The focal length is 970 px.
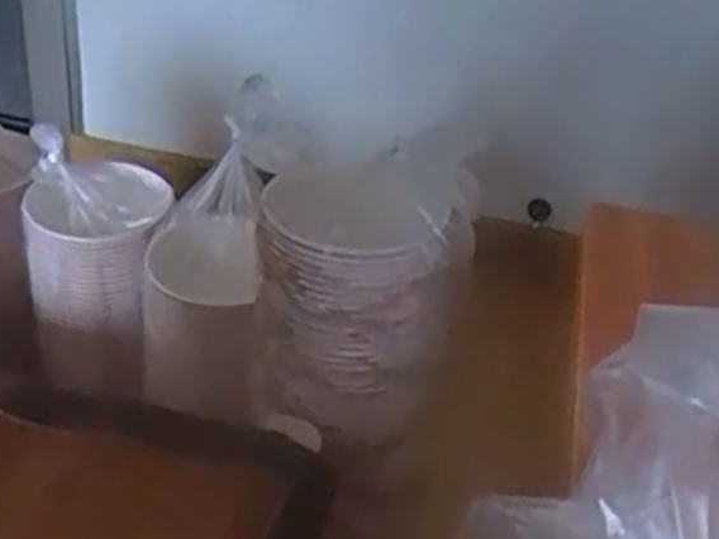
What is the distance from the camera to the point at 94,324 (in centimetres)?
112.0

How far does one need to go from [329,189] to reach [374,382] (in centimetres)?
17.5

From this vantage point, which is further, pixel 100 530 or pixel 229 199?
pixel 229 199

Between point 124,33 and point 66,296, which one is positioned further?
point 124,33

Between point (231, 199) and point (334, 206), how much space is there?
0.754ft

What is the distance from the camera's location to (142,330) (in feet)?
3.657

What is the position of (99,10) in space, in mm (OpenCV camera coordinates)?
(-470, -468, 1762)

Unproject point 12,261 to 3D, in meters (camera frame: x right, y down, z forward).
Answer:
(-0.403, -0.010, 1.131)

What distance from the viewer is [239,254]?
39.48 inches

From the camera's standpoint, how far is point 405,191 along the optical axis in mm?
840

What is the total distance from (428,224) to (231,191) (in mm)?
306

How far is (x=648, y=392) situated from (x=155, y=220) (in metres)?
0.902

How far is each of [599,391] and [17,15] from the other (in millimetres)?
1834

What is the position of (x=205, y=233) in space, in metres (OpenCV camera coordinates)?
(-0.165, -0.039, 1.047)

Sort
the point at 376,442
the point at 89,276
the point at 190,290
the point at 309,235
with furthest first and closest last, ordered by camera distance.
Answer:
1. the point at 89,276
2. the point at 190,290
3. the point at 376,442
4. the point at 309,235

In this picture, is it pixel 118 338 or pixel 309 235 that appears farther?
pixel 118 338

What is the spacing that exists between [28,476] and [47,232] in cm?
38.7

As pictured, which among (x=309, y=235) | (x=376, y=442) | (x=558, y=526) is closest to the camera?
(x=558, y=526)

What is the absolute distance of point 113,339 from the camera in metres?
1.129

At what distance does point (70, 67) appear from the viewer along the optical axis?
184.1 centimetres

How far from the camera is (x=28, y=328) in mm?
1129

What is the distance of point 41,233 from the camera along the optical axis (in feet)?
3.575

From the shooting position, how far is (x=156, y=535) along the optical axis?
28.37 inches
